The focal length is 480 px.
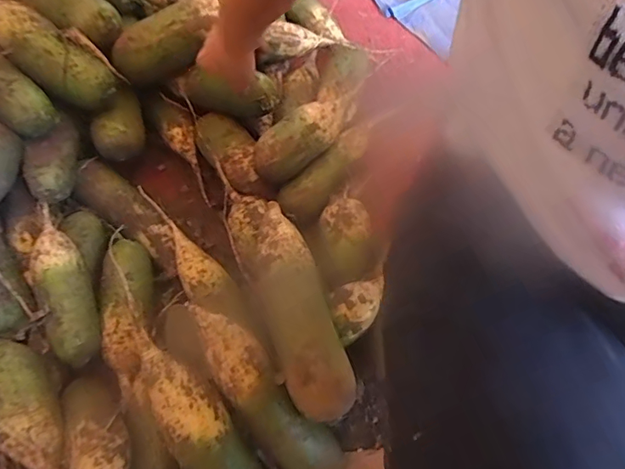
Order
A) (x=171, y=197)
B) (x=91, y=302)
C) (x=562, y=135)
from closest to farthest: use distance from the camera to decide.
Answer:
(x=562, y=135), (x=91, y=302), (x=171, y=197)

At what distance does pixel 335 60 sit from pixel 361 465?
0.561m

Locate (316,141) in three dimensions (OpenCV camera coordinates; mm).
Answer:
(5, -122, 630)

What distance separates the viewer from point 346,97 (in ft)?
2.240

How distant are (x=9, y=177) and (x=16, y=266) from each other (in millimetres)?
112

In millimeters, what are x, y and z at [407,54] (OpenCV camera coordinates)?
(160, -303, 811)

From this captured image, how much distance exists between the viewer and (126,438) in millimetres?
492

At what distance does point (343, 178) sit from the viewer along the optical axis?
2.167 ft

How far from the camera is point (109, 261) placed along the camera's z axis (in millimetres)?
581

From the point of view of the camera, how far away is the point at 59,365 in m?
0.561

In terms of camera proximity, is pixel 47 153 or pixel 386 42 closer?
pixel 47 153

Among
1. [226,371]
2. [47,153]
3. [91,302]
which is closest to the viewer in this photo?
[226,371]

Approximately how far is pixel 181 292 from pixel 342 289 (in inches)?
8.23

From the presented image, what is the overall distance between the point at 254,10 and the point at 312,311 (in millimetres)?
297

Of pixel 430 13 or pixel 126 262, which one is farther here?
pixel 430 13

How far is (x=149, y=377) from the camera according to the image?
487mm

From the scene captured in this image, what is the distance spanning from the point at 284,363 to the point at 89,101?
16.07 inches

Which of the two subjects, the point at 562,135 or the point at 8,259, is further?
the point at 8,259

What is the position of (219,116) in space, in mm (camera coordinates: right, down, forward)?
(-135, -171, 697)

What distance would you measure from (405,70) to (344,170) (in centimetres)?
24.6

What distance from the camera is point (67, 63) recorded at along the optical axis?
0.583 m

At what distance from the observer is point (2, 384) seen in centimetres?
48.4

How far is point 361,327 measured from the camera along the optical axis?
56.0 centimetres
